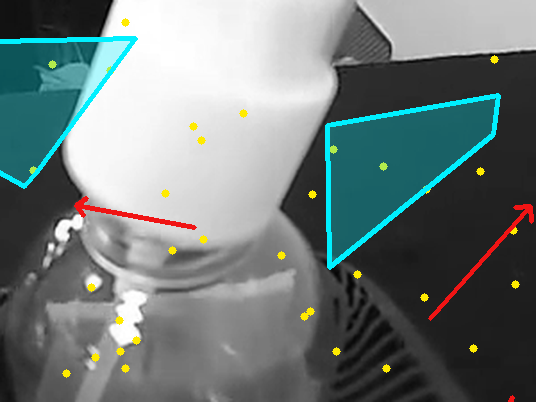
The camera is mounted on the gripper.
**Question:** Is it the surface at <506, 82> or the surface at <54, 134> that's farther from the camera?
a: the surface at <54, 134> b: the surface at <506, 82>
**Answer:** b

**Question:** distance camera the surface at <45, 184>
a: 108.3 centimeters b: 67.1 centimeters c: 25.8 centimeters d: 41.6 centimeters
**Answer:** c

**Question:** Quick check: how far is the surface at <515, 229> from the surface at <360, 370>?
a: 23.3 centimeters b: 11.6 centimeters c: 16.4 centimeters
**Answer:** c

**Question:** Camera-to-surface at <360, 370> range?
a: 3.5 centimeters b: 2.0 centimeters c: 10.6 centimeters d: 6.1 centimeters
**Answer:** c

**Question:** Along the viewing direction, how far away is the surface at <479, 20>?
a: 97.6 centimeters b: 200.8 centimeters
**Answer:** a

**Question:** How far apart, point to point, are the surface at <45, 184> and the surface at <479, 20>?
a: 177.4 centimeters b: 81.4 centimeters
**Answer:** b

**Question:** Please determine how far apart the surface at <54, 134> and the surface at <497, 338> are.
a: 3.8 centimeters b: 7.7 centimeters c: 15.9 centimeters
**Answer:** c

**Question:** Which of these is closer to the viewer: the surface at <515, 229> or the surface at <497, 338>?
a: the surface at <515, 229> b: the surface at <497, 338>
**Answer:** b

